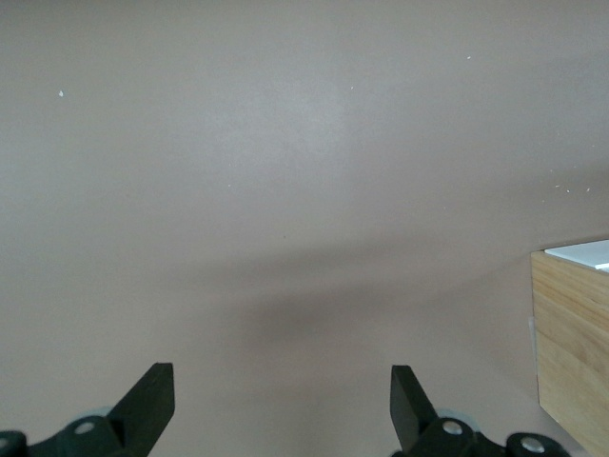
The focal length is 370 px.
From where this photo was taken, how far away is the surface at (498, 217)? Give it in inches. 21.2 in
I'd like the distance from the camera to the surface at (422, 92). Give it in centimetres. 51.1 cm
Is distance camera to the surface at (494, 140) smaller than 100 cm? Yep
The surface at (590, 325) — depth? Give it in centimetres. 44.5 cm
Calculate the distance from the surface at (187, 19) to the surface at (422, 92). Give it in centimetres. 33.6 cm
